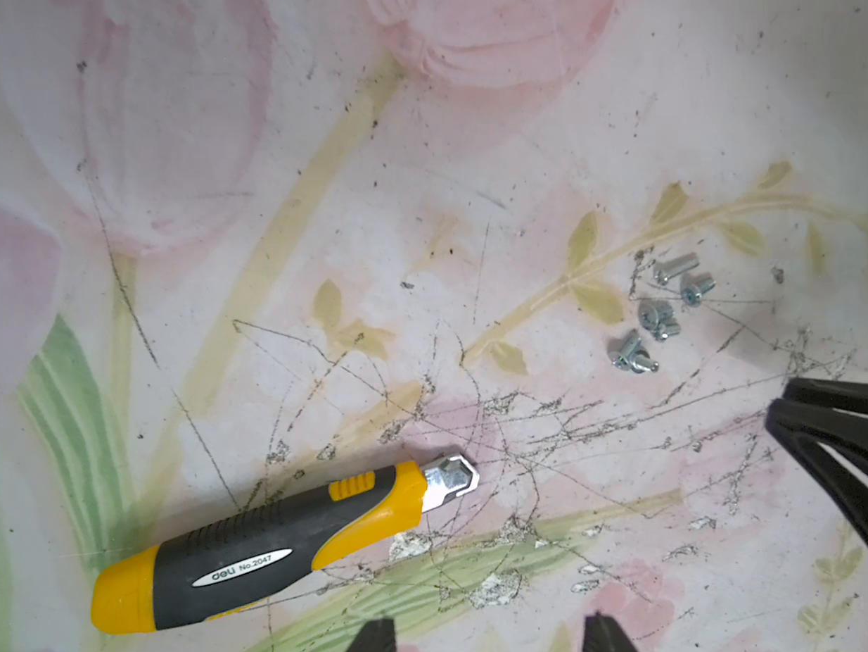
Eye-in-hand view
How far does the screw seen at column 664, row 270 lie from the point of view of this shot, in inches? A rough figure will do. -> 9
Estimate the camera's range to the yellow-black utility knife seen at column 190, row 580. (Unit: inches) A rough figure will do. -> 7
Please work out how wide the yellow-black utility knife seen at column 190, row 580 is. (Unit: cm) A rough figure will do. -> 3
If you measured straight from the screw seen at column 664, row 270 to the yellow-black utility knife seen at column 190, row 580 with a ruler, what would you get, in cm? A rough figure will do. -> 24
